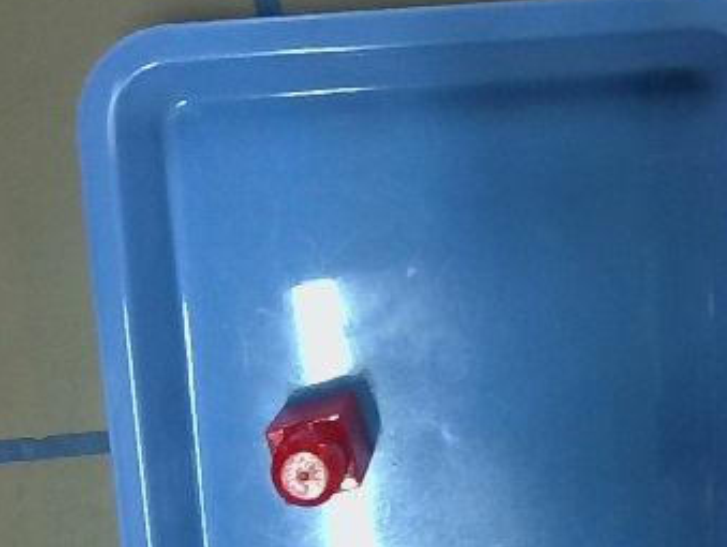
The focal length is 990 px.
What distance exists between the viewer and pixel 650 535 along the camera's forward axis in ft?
1.35

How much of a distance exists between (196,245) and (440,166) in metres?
0.11

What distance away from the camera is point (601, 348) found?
1.342 feet

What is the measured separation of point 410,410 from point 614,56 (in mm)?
167

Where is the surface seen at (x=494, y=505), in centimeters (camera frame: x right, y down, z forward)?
(5.6, 10.0, 42.2)

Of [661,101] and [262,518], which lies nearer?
[661,101]

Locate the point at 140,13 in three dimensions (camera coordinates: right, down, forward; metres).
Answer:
(-0.092, -0.107, 0.423)

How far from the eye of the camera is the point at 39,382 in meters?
0.44

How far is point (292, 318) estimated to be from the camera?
1.400 feet

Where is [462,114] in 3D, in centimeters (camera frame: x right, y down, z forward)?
(4.0, -6.4, 40.5)

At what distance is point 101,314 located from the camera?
0.39 m

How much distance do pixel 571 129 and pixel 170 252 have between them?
17.3cm

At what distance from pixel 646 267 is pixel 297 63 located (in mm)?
161

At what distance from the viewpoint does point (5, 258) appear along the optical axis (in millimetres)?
441

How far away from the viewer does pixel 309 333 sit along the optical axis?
0.43m

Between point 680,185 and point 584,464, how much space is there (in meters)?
0.12

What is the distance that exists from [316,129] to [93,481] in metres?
0.18

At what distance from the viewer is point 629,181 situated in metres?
0.40

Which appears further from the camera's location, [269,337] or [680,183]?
[269,337]

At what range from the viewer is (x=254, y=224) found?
0.43 metres
